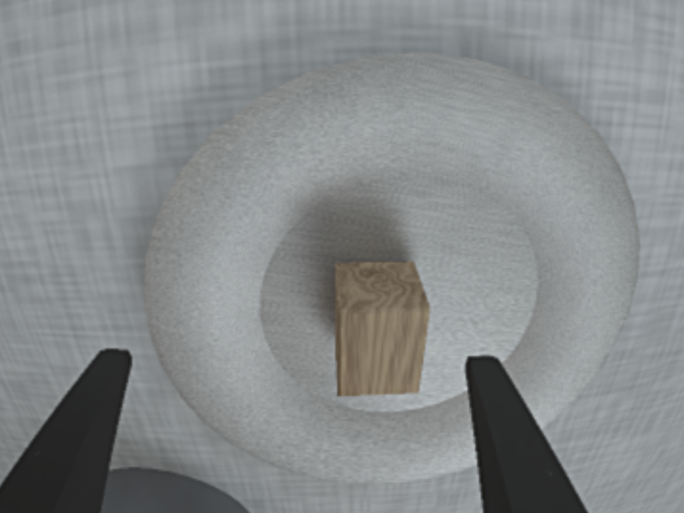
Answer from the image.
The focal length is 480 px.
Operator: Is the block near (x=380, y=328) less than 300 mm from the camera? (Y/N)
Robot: Y.
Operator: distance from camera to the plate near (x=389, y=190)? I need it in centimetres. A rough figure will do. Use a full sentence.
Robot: The camera sees the plate near (x=389, y=190) at a depth of 17 cm.
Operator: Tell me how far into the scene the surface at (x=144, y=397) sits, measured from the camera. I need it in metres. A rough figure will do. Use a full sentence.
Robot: The surface at (x=144, y=397) has a depth from the camera of 0.22 m.
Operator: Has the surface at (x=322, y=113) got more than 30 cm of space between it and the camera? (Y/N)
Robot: N.
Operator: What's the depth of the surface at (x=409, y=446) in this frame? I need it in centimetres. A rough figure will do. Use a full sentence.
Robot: Relative to the camera, the surface at (x=409, y=446) sits at a depth of 22 cm.
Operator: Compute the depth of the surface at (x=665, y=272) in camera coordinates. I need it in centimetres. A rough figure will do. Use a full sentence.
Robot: Measured from the camera, the surface at (x=665, y=272) is 20 cm away.
